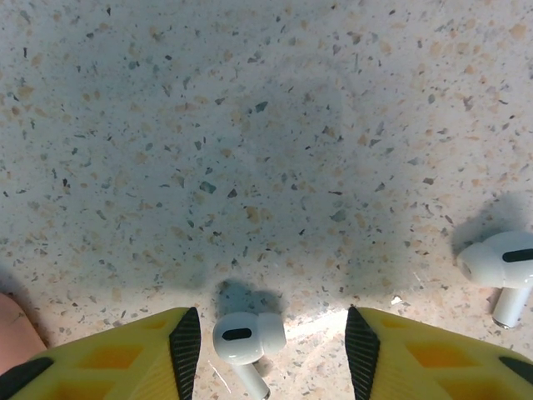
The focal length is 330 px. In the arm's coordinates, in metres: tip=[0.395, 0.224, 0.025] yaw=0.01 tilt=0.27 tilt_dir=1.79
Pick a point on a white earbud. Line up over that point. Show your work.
White earbud: pixel (245, 337)
Where the gripper would land: (273, 311)
Gap right in the image ~ -0.008 m
Gap up in the image ~ -0.005 m
Image right, in the arm's axes = (cos(yaw), sin(yaw)) = (cos(0.01), sin(0.01)) = (1.000, 0.010)
Image up, in the arm's axes = (-sin(yaw), cos(yaw)) = (-0.010, 1.000)
Move = gap right * image right + gap up * image up = -0.008 * (1.000, 0.010) + (-0.005) * (-0.010, 1.000) = (-0.008, -0.005) m
New position = tip + move = (0.395, 0.224) + (-0.008, -0.005) = (0.387, 0.219) m
Length of the move = sqrt((-0.008)**2 + (-0.005)**2) = 0.009 m
Lined up before moving (within 0.02 m)? 0.009 < 0.02, so yes
